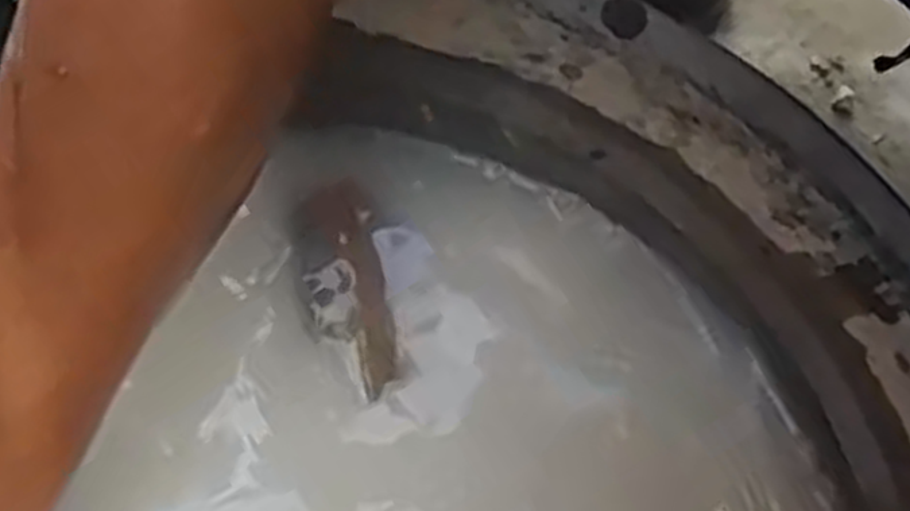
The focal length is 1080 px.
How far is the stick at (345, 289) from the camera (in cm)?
47.5
